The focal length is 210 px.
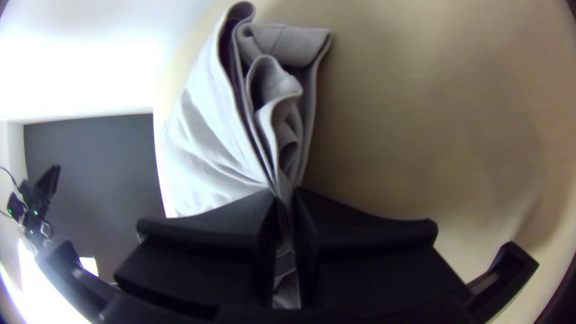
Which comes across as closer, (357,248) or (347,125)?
(357,248)

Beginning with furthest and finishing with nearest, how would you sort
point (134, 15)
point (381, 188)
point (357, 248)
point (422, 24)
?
1. point (134, 15)
2. point (381, 188)
3. point (422, 24)
4. point (357, 248)

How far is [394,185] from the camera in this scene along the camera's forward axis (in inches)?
2.89

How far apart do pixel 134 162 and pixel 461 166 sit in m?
1.858

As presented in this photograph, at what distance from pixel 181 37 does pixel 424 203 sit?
396 millimetres

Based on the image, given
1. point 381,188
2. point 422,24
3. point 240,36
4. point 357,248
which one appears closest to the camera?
point 357,248

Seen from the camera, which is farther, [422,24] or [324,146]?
[324,146]

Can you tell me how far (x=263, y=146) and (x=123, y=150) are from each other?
178.5cm

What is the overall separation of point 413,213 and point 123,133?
1.853 metres

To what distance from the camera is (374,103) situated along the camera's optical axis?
0.076 m

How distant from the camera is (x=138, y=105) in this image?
0.699 metres

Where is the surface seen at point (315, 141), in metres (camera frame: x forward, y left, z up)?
(0.099, -0.014, -0.002)

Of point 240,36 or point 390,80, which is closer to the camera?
point 390,80

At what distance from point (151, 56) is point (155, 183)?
148.1cm

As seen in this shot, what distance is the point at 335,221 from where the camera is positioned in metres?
0.053

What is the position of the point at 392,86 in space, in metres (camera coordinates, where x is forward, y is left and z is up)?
(0.069, -0.040, 0.019)

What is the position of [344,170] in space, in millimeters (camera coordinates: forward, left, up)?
(91, -26, -15)

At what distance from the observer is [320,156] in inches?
3.89

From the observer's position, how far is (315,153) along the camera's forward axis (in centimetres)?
10.1

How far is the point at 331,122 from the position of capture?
0.094 metres

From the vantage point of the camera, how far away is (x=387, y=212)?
0.251 ft

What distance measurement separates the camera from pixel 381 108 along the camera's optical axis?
2.90 inches

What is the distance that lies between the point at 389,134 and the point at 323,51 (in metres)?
0.048
